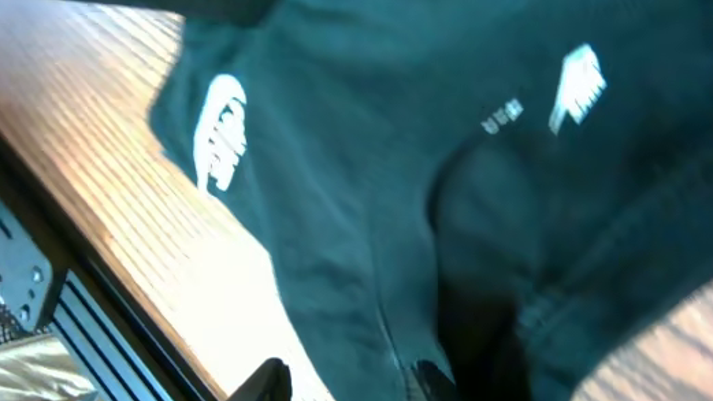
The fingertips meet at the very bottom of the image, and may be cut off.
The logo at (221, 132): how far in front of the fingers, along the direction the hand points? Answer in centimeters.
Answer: 11.6
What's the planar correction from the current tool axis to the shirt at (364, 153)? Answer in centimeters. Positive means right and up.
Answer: [0.6, 2.7]
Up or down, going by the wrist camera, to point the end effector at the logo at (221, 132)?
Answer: up
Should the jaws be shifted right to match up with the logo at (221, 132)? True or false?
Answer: false
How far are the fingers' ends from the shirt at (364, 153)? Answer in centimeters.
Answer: 8.7
